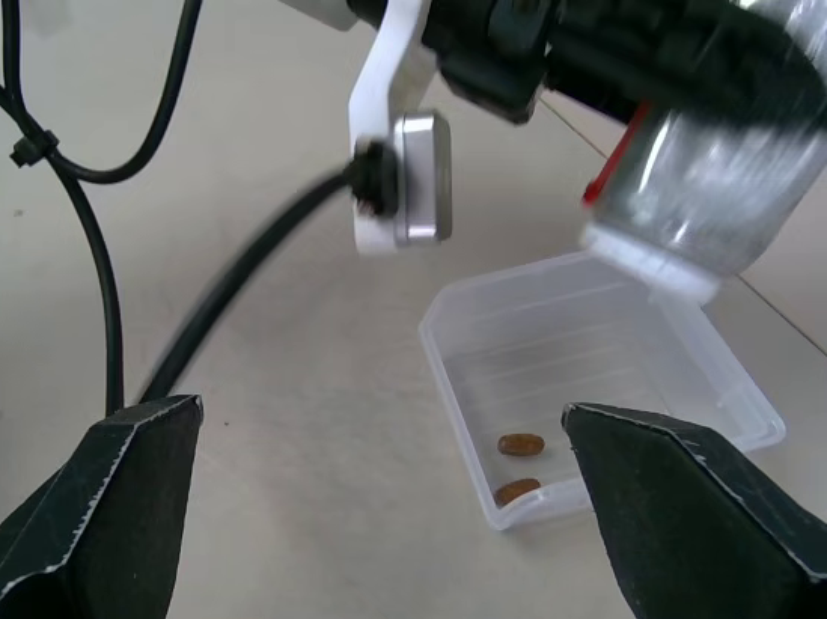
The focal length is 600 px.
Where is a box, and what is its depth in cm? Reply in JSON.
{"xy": [603, 384], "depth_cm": 26.4}
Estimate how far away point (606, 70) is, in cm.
14.9
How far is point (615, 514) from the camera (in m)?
0.088
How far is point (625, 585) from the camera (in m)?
0.086
